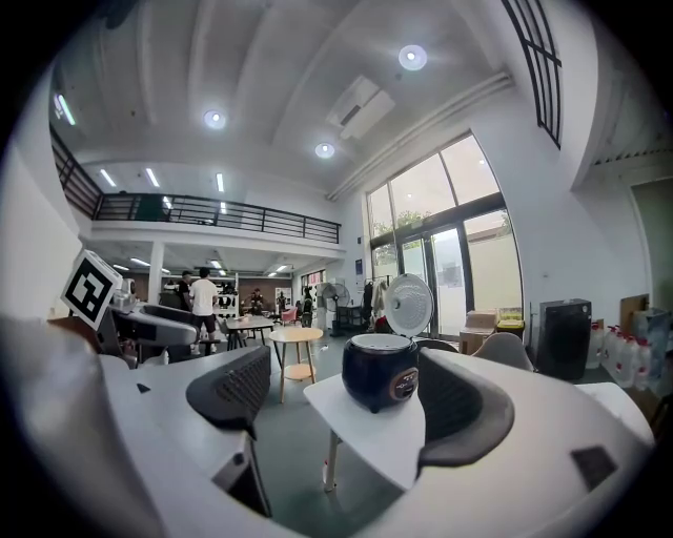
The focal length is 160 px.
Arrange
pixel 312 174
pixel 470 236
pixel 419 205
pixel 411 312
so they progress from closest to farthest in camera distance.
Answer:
pixel 411 312
pixel 470 236
pixel 419 205
pixel 312 174

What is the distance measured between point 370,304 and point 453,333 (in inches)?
99.03

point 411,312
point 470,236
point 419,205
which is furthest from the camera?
point 419,205

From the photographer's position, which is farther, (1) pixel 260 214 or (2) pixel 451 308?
(1) pixel 260 214

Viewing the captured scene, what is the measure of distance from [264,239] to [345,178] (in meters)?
4.053

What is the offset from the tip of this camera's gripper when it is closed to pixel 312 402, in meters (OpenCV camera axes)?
(-0.106, 0.514, 0.478)

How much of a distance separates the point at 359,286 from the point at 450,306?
3170 mm

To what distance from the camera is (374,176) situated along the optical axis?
17.599ft

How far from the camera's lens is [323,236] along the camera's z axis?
648.5cm

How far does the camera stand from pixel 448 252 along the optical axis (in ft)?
11.592

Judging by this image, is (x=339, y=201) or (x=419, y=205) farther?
(x=339, y=201)

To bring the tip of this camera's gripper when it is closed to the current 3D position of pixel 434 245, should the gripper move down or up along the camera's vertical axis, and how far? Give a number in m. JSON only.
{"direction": "up", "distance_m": 0.796}

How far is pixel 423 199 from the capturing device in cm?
409.6

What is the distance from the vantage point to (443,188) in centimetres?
355.5

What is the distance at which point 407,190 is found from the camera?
15.050ft

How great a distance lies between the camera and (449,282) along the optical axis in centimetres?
347.8

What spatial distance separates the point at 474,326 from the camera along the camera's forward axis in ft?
7.804

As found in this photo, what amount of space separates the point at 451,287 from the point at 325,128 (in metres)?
5.867

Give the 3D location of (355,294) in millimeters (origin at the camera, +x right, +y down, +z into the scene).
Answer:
(653, 811, 6000)

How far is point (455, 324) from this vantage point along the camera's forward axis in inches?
127.91

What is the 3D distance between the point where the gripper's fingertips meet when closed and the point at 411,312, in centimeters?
71.9

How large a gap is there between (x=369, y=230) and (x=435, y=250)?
2.722m

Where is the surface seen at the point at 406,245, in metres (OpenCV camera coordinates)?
(2.063, -0.854, 4.636)

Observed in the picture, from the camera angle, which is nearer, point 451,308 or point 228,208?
point 451,308

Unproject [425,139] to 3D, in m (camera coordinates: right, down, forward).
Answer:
(2.467, -3.828, 3.445)

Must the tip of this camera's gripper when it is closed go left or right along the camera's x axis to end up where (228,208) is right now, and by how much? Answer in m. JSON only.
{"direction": "left", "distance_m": 3.946}

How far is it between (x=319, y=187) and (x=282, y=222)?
249.2 cm
